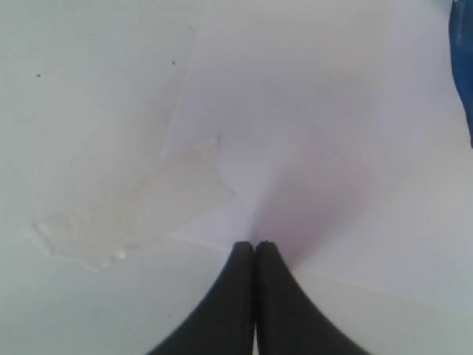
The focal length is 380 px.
<question>Straight-line distance, gripper fingertips to the blue stroke at (470,69)? Say it as you would aloud.</question>
<answer>Twelve centimetres.</answer>
